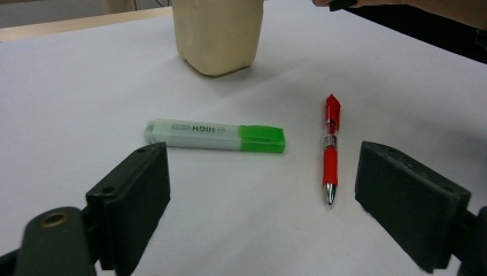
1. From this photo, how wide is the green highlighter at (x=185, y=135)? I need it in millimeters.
23 millimeters
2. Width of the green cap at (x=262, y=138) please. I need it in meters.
0.023 meters
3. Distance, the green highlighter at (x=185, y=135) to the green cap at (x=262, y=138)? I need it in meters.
0.066 meters
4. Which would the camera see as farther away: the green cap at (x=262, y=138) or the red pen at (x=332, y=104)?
the red pen
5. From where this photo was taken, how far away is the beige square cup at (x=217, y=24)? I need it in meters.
0.248 meters
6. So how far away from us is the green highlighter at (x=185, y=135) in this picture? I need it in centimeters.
21.2 centimeters
